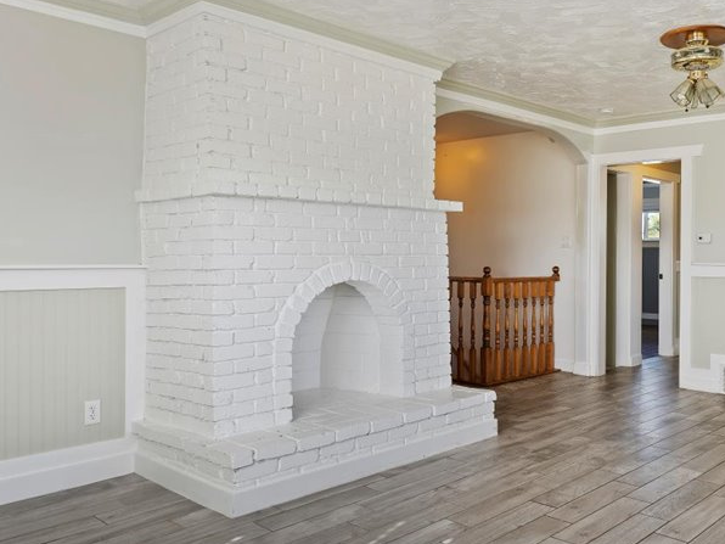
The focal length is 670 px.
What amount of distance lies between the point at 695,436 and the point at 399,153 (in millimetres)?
2685

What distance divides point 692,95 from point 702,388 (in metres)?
2.83

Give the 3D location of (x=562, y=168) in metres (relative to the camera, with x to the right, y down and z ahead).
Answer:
(2.06, -1.06, 6.61)

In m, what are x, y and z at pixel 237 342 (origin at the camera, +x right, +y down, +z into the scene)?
(-0.59, 0.35, 3.62)

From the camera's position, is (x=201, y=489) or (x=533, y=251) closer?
(x=201, y=489)

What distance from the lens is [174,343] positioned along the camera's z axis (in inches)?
152

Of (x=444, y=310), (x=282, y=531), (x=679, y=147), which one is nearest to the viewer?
(x=282, y=531)

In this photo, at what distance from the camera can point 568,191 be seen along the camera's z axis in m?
6.55

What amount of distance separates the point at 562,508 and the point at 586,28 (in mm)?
2558

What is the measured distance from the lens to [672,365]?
673cm

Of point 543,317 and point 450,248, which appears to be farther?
point 450,248

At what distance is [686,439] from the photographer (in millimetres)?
4047

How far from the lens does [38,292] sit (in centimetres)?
380

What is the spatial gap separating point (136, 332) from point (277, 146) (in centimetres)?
130

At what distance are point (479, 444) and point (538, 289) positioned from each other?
2.58 m

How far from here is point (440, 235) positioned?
4.51 metres

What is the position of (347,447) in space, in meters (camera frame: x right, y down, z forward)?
(-0.05, 0.93, 3.70)

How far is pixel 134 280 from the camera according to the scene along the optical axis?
13.3 ft

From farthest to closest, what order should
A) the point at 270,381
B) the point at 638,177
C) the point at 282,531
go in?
the point at 638,177 > the point at 270,381 > the point at 282,531

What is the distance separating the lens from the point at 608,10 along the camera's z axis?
10.8 ft

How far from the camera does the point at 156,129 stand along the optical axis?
3.96m

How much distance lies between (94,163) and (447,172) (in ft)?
15.6

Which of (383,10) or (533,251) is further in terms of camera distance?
(533,251)
